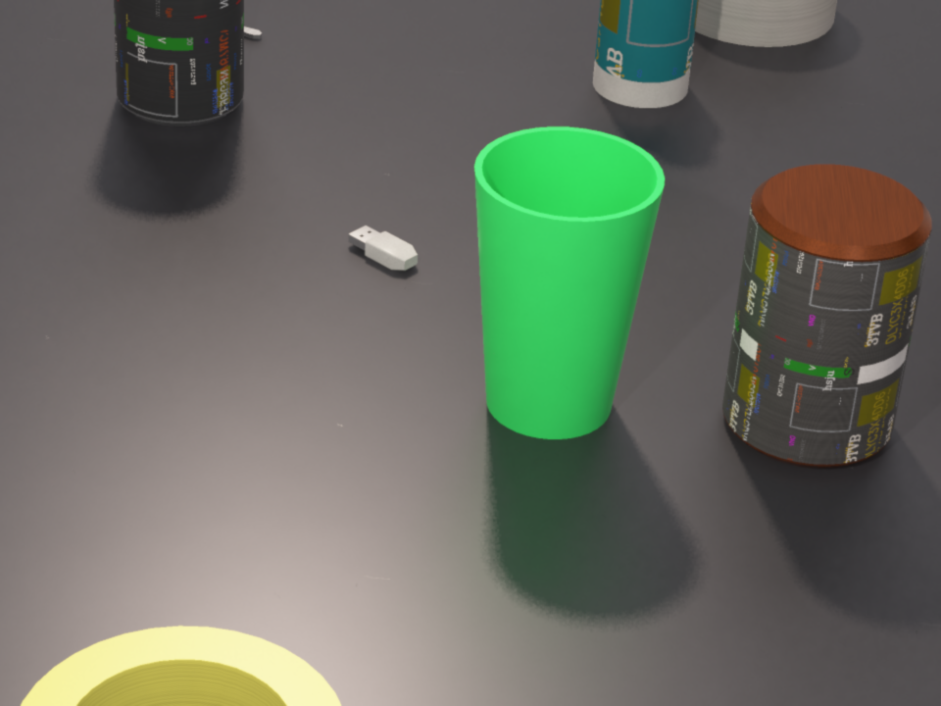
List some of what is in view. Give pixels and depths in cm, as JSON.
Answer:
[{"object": "cup", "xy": [560, 272], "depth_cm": 95.0}]

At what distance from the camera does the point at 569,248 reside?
94.2cm

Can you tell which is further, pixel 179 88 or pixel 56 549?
pixel 179 88

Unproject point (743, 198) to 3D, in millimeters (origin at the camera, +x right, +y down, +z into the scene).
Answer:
(137, -78, 1187)

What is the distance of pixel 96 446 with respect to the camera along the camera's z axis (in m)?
0.98

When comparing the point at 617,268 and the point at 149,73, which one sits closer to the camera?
the point at 617,268

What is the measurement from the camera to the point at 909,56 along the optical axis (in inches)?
52.43

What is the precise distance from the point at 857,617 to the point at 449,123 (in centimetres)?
41.9

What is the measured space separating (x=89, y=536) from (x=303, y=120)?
0.36 metres

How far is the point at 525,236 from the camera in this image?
3.097ft

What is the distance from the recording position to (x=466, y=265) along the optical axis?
3.674ft

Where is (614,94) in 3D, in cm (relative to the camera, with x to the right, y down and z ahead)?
(7.7, -13.8, 126.4)

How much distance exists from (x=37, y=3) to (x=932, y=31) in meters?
0.51

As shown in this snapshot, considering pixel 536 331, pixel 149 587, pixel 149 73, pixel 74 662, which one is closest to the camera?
pixel 74 662

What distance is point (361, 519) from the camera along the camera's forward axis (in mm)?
954

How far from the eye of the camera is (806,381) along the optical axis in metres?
0.97

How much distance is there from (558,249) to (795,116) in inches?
14.18

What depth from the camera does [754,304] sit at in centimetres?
97.4
